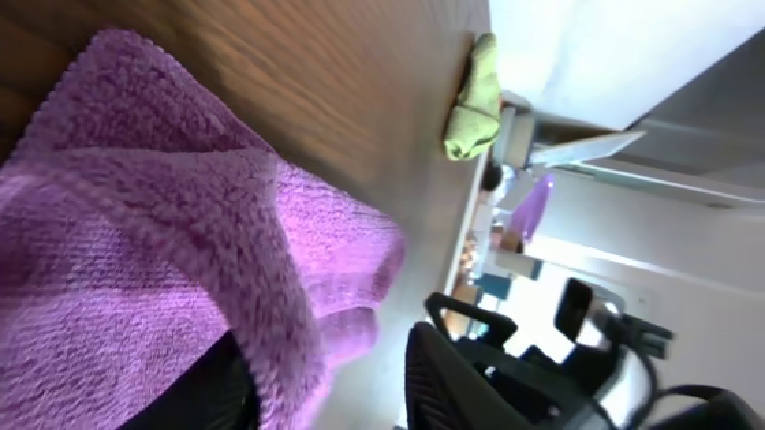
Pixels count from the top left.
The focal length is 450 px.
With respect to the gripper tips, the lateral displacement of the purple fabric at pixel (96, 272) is 6 cm to the left.
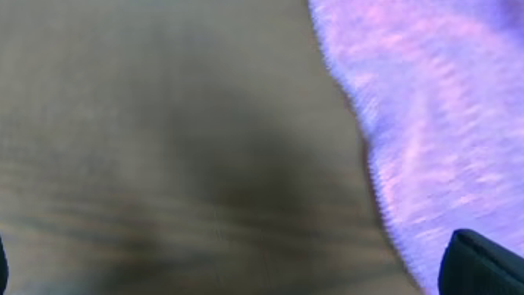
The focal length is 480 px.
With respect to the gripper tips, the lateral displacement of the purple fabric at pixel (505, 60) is 18 cm to the right.
